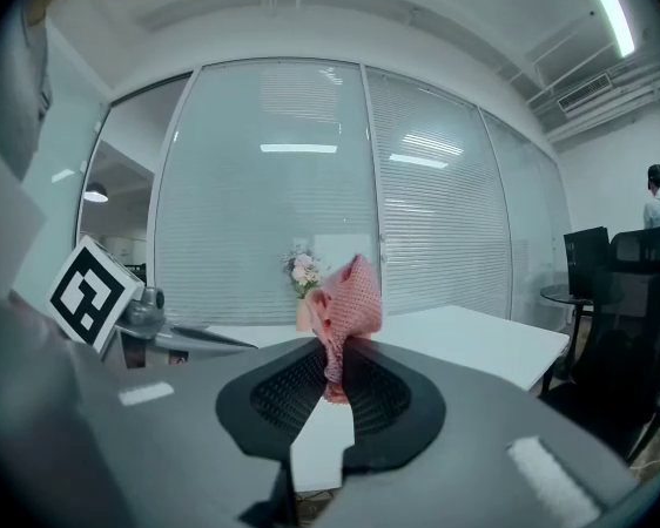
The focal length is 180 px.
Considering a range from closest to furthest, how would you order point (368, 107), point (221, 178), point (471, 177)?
point (221, 178), point (368, 107), point (471, 177)

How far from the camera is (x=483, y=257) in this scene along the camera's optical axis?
0.883m

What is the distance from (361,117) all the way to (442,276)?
95.7cm

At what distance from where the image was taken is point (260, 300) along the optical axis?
727 millimetres

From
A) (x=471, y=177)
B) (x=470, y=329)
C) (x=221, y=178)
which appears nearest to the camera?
(x=470, y=329)

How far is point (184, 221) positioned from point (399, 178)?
104.9cm

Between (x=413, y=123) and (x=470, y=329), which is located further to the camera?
(x=413, y=123)

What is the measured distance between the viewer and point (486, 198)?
2.913 ft

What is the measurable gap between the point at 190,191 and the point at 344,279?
0.917 m

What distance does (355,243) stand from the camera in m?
0.780

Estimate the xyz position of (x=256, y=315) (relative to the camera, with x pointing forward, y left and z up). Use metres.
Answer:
(0.725, 0.314, -0.222)

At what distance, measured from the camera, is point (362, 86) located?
0.762 meters

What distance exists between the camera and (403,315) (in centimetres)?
78.9

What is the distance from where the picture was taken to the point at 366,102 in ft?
2.505

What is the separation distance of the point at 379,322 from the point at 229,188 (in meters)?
0.839

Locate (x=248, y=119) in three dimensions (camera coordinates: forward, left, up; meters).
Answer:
(0.682, 0.418, 0.718)

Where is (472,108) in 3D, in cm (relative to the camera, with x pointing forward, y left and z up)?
(90.6, -120.3, 129.1)

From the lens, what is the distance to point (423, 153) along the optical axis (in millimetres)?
820

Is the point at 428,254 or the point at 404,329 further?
the point at 428,254

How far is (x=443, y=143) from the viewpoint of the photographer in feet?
2.761

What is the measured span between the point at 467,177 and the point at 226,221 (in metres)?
1.381
